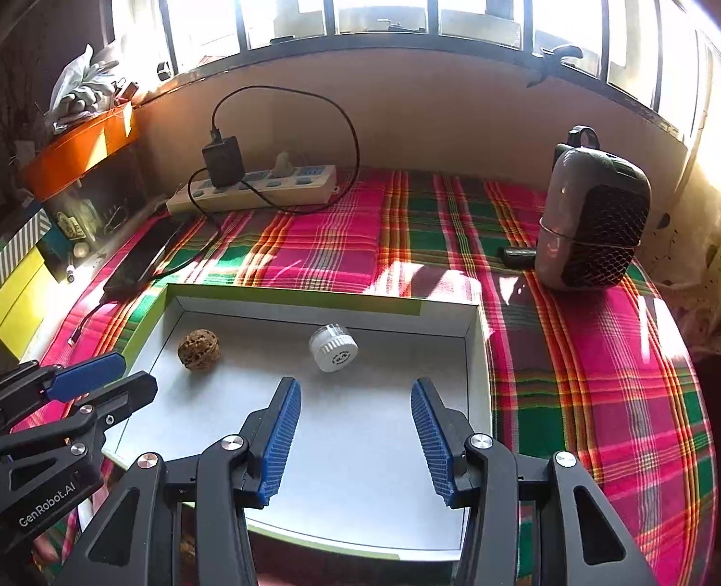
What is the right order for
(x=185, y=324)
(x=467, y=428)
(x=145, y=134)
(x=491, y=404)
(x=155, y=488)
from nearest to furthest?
(x=155, y=488)
(x=467, y=428)
(x=491, y=404)
(x=185, y=324)
(x=145, y=134)

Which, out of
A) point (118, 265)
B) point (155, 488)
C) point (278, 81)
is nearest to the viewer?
point (155, 488)

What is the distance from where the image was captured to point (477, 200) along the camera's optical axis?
356 mm

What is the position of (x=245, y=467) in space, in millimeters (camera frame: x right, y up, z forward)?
(-32, -48, 67)

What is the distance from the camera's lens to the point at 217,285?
0.203 m

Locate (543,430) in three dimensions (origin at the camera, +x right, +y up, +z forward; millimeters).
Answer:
(119, -86, 149)

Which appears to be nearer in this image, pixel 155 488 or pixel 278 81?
pixel 155 488

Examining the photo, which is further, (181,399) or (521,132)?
(521,132)

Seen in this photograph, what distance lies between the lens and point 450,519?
11.8 centimetres

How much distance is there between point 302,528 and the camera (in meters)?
0.118

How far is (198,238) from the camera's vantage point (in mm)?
328

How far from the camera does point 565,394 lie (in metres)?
0.164

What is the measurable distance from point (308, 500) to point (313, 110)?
0.459 meters

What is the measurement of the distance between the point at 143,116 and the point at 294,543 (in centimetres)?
63.4

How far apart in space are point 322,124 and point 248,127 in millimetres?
123

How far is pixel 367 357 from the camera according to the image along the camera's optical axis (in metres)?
0.194

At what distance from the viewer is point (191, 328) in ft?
0.717

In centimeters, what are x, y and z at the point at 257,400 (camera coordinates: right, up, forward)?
(-6.7, -6.9, 17.5)

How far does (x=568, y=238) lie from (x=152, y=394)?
0.989 feet

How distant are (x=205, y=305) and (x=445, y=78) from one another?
404mm

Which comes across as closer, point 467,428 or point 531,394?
point 467,428

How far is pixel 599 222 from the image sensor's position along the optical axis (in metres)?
0.172

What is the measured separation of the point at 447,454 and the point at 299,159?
0.459 metres
